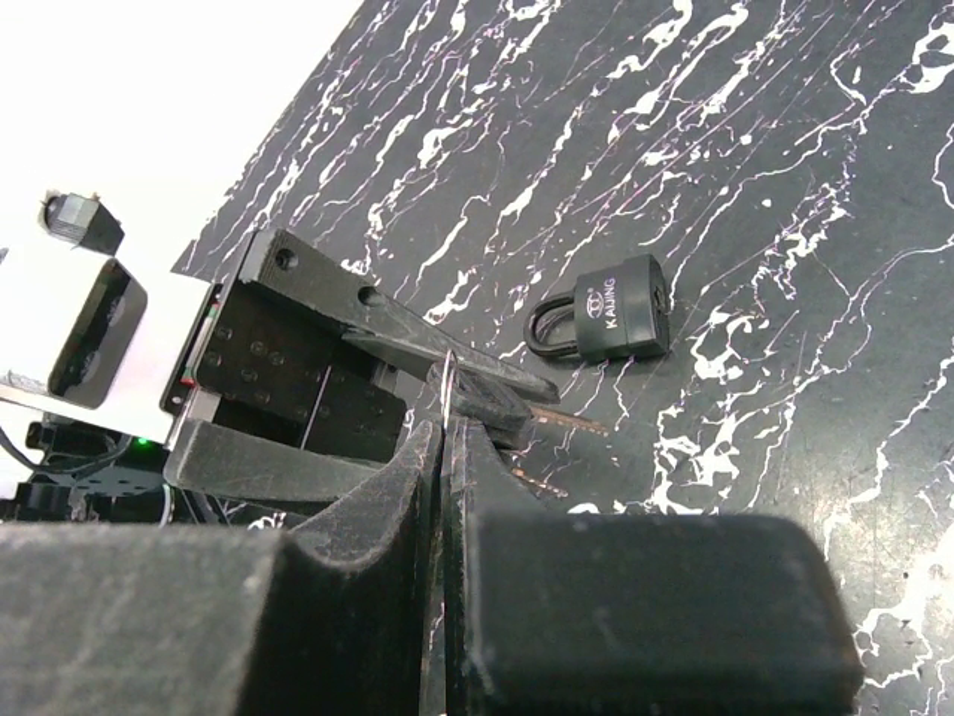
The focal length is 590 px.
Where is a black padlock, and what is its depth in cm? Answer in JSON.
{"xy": [617, 305], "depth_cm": 33.0}
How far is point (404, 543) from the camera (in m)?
0.077
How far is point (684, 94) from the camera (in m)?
0.388
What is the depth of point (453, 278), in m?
0.440
